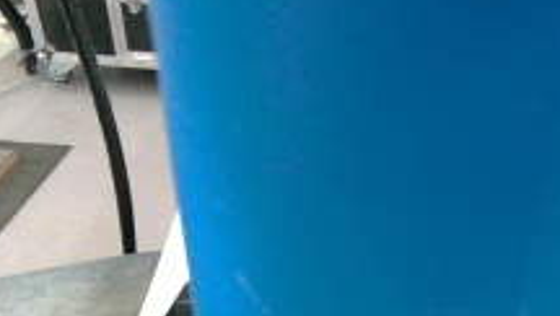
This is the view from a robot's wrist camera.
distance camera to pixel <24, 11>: 6.5 ft
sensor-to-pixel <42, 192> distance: 4.8 ft
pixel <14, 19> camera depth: 6.5 ft
